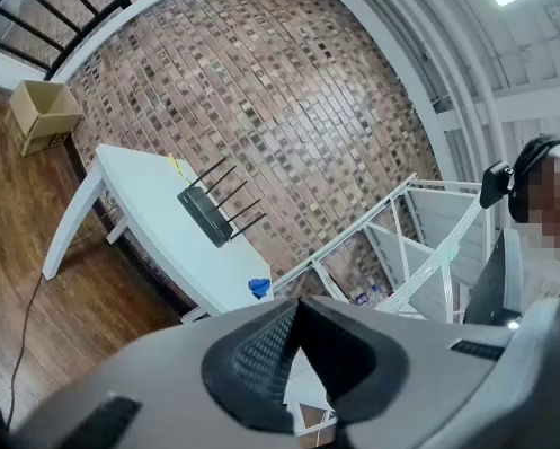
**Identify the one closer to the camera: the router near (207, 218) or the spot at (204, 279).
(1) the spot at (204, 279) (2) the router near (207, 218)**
1

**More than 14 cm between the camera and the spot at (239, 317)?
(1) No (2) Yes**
1

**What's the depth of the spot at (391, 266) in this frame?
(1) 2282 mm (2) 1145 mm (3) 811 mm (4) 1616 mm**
2

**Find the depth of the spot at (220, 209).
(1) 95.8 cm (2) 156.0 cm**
1

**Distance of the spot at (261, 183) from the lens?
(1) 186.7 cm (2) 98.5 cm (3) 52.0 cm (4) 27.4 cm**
2

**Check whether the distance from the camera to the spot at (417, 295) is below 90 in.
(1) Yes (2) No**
1

